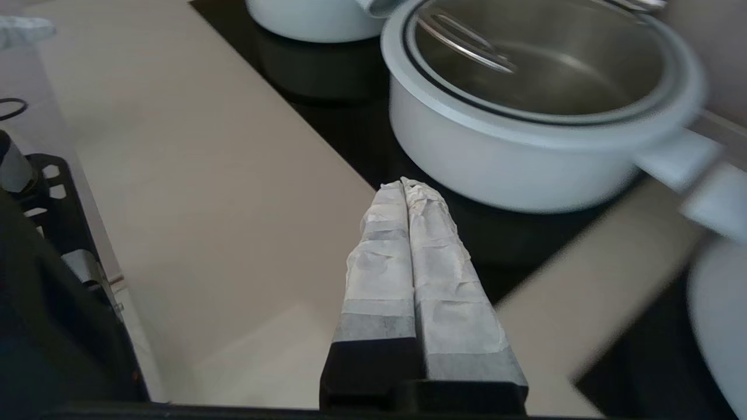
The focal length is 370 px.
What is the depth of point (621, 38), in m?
0.468
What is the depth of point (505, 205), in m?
0.406
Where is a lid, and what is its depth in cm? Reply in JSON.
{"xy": [553, 62], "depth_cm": 52.9}
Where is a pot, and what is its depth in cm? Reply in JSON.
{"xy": [535, 159], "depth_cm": 34.8}
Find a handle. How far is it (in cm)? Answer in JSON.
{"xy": [436, 21], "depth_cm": 48.4}
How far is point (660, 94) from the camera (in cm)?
37.0
